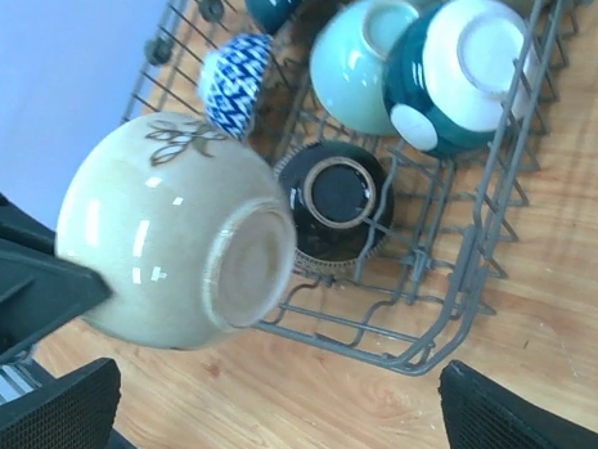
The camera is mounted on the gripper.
### sideways offset the beige bowl near 174,218 vs gripper
In meters, please. Use a full sentence.
Measured sideways from the fingers, the position of the beige bowl near 174,218 is 0.044 m left.

